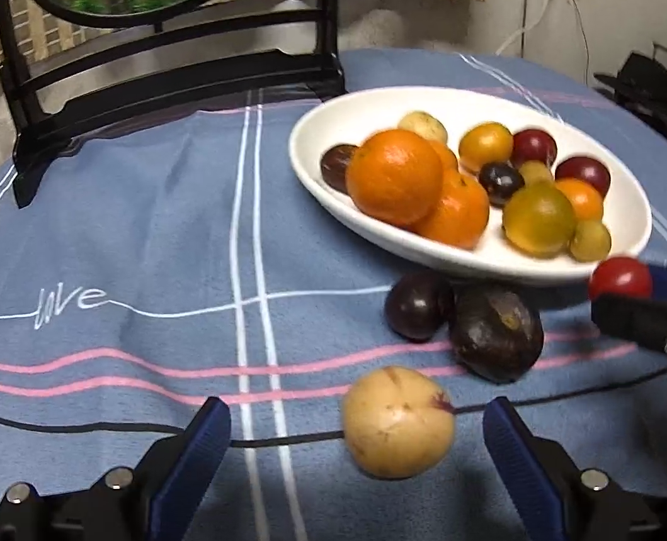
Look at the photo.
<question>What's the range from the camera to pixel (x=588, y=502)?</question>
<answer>5.8 cm</answer>
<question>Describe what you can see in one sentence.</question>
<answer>A gripper's two jaws are on either side of a round, pale yellow item on a blue tablecloth with pink, white and black lines, with two dark round items and a white dish of colorful fruit behind it.</answer>
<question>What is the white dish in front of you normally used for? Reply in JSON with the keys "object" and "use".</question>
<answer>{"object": "white dish", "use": "holding or serving food"}</answer>
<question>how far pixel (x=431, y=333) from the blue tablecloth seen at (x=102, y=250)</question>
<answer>20.2 cm</answer>
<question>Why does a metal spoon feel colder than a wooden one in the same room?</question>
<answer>Metal conducts heat away from your hand faster than wood does.</answer>
